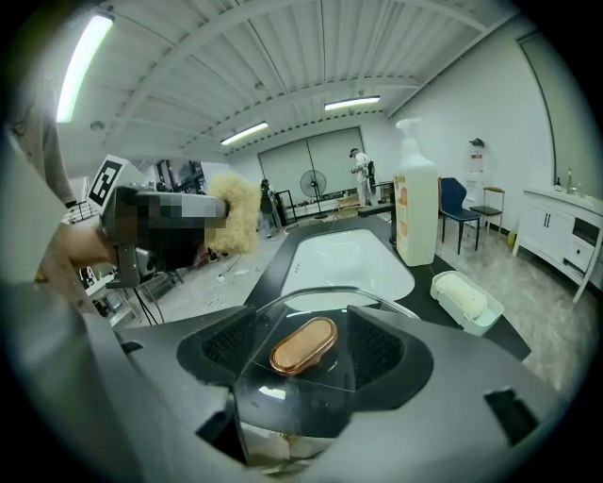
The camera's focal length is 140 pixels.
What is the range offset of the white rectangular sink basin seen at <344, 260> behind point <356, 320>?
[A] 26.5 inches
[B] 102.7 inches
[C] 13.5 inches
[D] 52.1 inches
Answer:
[C]
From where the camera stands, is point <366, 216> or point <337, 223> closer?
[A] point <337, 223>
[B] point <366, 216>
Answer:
[B]
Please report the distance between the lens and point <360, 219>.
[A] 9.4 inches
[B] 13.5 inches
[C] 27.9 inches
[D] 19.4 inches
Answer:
[C]
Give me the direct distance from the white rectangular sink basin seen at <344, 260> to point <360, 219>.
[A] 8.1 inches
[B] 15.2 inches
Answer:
[B]
